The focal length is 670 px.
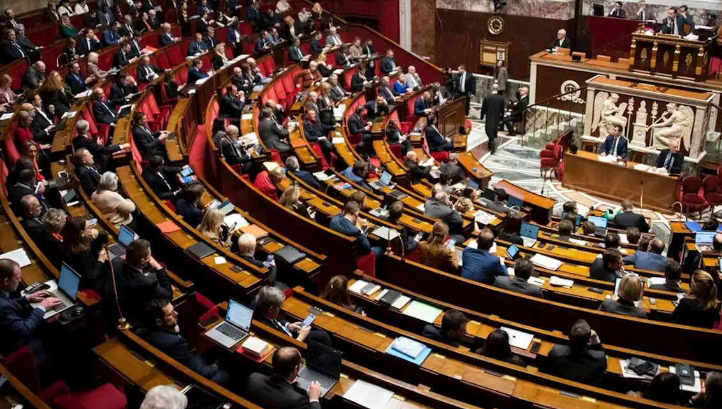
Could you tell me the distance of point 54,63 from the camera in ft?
35.9

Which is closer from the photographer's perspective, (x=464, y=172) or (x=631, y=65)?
(x=464, y=172)

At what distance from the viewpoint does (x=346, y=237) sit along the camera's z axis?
19.9 feet

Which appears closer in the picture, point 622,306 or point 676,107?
point 622,306

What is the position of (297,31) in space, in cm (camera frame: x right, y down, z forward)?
(-138, -378, 1457)

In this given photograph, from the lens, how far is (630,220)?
8114mm

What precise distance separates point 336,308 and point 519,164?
7.63m

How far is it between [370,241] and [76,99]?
18.1 feet

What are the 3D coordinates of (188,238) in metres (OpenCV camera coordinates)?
(-1.51, 0.30, 5.86)

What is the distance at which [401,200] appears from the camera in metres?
7.39

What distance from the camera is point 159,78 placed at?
10.6 m

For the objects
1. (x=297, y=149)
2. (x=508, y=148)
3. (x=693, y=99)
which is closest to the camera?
(x=297, y=149)

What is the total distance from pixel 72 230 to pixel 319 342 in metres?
2.11

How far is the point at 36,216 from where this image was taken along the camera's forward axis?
18.8 feet

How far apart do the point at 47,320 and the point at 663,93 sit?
996 centimetres

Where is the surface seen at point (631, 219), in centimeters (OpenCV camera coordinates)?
(327, 18, 812)

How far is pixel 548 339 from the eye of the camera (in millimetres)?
4861

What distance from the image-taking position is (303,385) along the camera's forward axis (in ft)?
13.2

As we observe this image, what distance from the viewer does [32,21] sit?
40.0ft

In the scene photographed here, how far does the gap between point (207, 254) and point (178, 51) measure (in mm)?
7826

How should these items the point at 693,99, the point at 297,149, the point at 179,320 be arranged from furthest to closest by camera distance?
the point at 693,99 → the point at 297,149 → the point at 179,320

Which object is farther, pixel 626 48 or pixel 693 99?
pixel 626 48

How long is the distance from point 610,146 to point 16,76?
9207 mm
